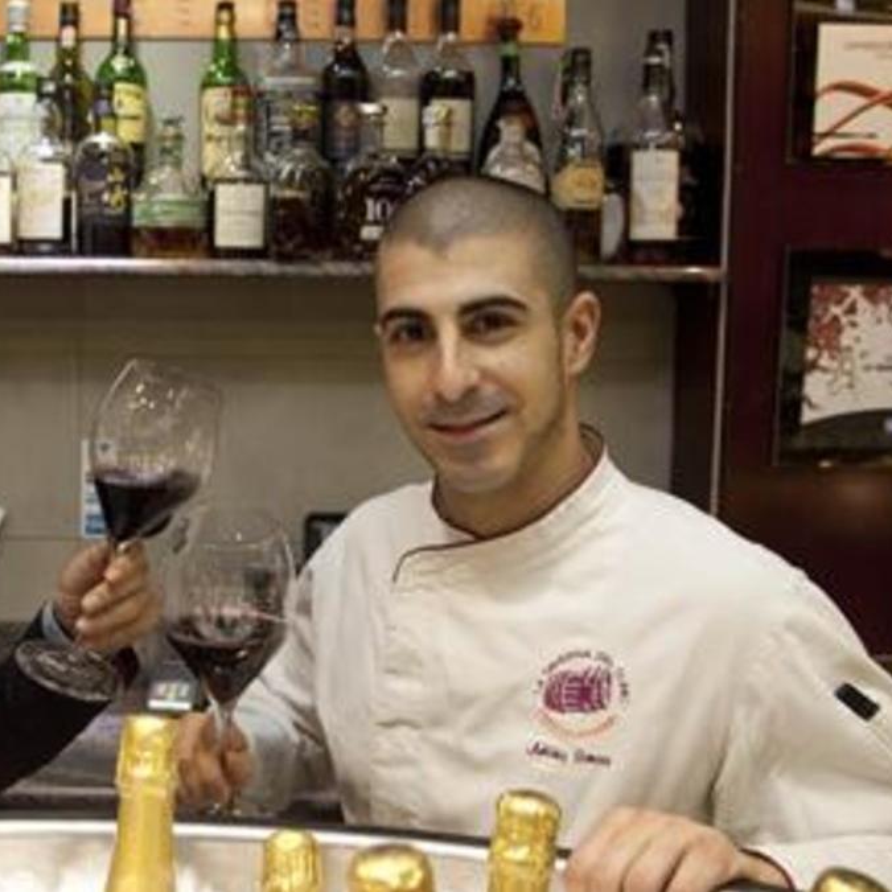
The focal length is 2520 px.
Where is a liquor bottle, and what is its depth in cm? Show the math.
Position in the image: (580, 159)
Edges: (578, 48), (583, 260)
Size in pixels = √((583 − 578)² + (260 − 48)²) = 212 px
Actual size ≈ 29.0 cm
Depth = focal length × actual size ÷ size in pixels = 2520 × 29.0 ÷ 212 = 344.7 cm
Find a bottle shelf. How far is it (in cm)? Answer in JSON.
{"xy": [97, 266], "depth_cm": 337.9}
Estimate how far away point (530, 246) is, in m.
2.501
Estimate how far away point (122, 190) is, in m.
3.431
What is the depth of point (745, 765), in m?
2.412
